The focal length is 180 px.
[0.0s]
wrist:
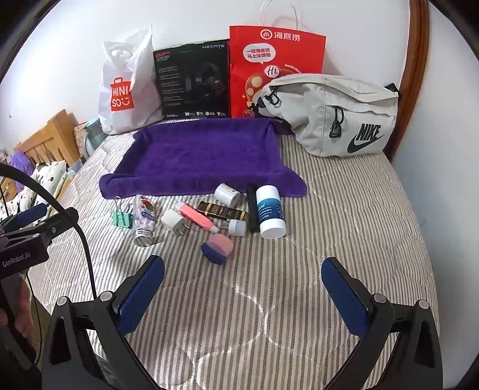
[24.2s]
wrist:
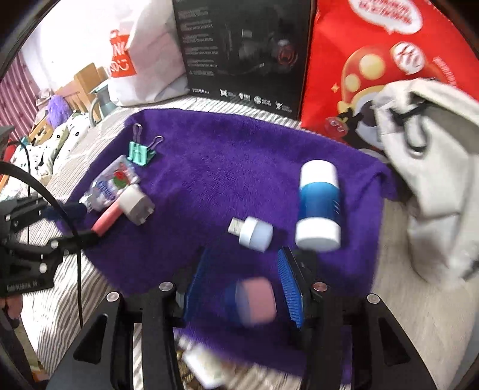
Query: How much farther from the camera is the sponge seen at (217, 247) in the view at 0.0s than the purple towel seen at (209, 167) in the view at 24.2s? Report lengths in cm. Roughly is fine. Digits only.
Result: 3
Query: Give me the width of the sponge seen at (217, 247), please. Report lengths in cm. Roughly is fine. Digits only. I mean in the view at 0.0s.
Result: 4
